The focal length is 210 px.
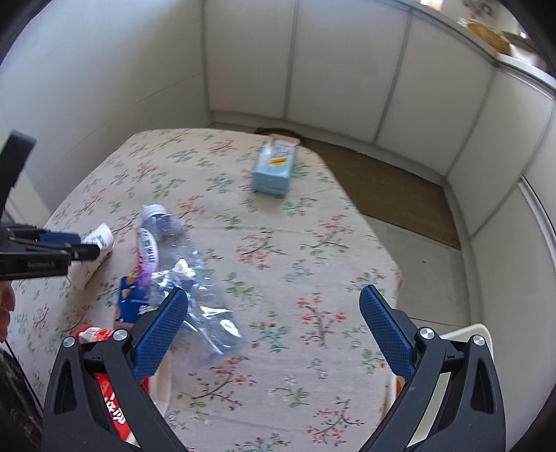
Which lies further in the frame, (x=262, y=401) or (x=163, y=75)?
(x=163, y=75)

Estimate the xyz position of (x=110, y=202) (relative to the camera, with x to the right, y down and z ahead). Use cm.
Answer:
(-27.1, -4.7, 27.8)

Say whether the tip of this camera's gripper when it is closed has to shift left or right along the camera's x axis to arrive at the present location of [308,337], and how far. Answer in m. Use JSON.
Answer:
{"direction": "right", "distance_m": 0.034}

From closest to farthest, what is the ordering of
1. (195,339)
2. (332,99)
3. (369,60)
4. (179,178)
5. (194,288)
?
(195,339), (194,288), (179,178), (369,60), (332,99)

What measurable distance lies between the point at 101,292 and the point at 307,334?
25.0 centimetres

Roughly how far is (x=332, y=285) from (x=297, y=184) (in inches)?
6.55

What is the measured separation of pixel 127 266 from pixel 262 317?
17.8 centimetres

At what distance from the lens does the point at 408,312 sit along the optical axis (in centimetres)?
46.0

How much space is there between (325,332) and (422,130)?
0.874m

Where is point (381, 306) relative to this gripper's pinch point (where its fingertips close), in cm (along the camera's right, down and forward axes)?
(4.8, -0.2, -4.5)

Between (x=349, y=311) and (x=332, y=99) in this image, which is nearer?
(x=349, y=311)

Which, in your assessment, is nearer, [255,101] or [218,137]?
[218,137]

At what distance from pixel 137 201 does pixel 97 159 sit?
38.8 centimetres

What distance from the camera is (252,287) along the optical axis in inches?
8.73

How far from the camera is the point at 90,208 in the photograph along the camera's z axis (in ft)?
0.888

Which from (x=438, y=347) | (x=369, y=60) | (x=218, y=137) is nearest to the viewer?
(x=438, y=347)

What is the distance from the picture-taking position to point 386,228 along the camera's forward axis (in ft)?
2.056

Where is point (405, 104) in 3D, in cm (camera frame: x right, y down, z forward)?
(50.5, -48.2, 60.1)

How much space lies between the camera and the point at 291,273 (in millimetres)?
235

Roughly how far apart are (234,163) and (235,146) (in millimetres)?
54

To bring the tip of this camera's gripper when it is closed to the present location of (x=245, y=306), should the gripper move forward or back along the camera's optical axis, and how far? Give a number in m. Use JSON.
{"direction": "forward", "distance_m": 0.079}

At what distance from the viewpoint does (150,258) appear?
0.169 m

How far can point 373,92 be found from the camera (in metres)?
0.622

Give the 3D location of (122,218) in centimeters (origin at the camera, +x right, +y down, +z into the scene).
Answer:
(-22.7, -1.8, 26.4)

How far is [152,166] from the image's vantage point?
323mm

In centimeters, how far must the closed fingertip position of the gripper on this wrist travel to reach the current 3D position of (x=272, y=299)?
9.3

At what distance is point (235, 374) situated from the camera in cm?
16.6
